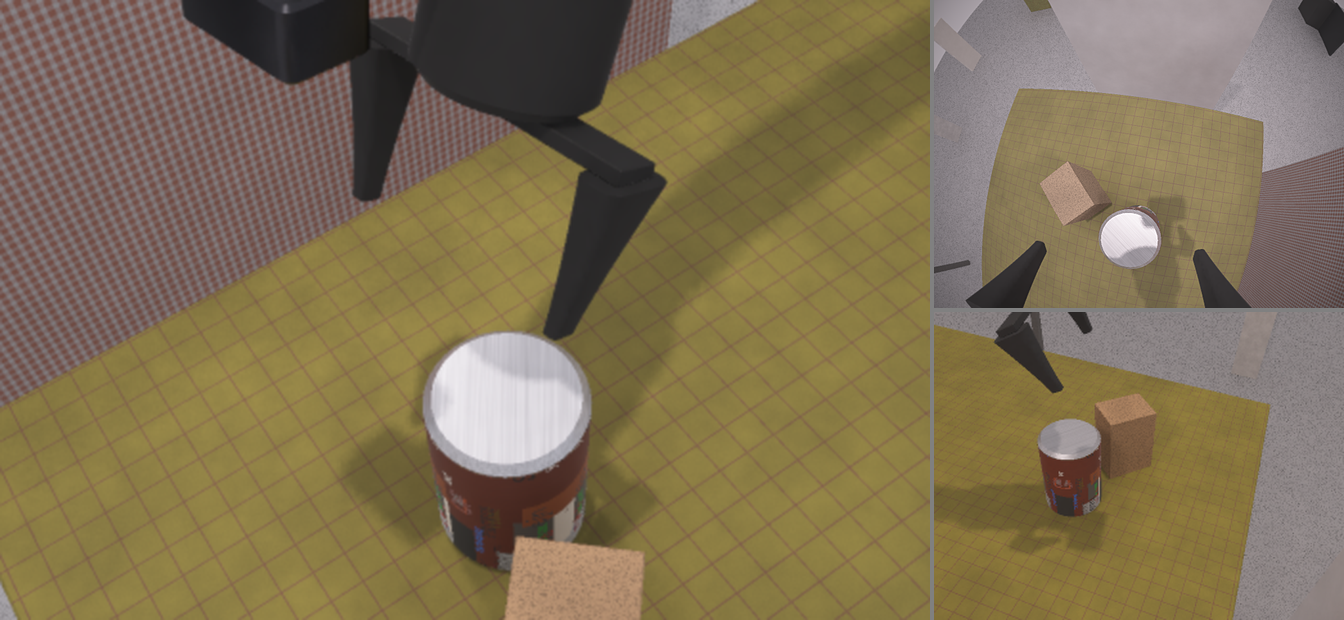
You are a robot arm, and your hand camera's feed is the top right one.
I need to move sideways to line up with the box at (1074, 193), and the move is 7 centimeters to the left.
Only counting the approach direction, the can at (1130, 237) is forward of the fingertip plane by 9 centimeters.
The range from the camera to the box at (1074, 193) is 23 centimeters.
